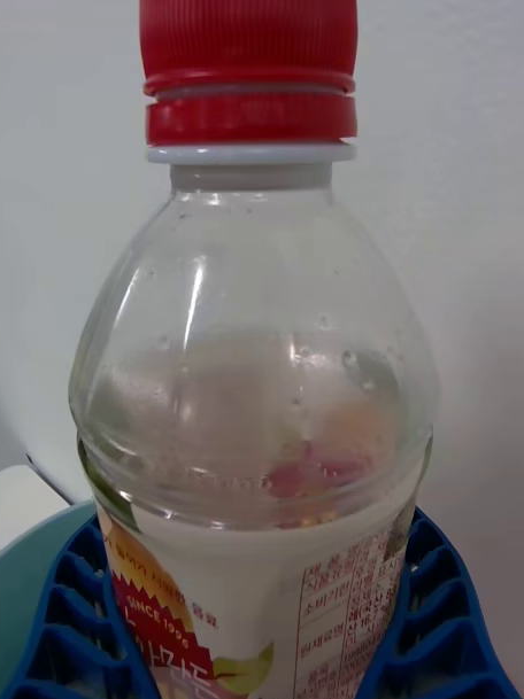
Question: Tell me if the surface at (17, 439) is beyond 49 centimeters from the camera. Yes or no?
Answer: Yes

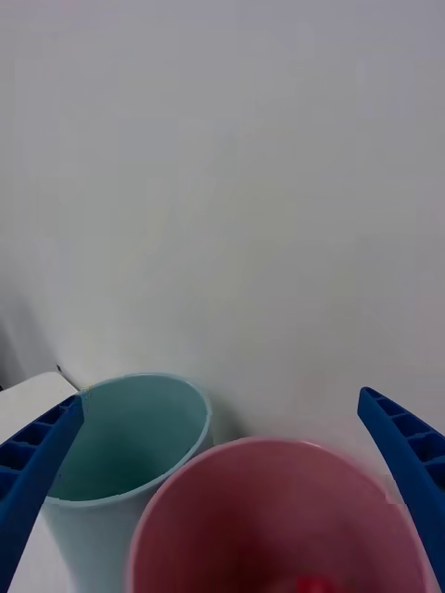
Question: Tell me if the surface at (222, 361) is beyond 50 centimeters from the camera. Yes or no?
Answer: No

